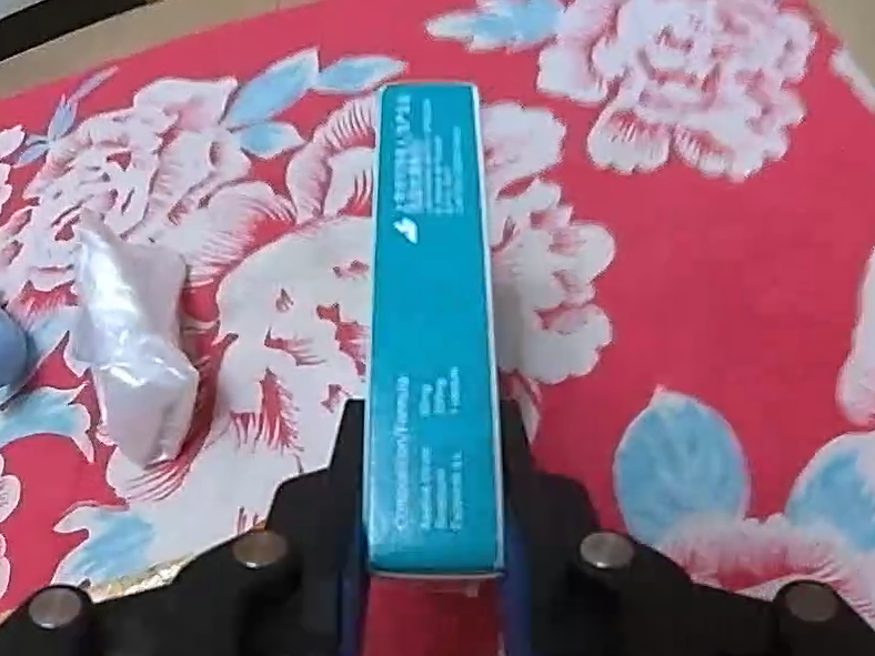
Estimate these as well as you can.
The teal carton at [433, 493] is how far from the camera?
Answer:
0.087 meters.
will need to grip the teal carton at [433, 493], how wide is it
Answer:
0.018 meters.
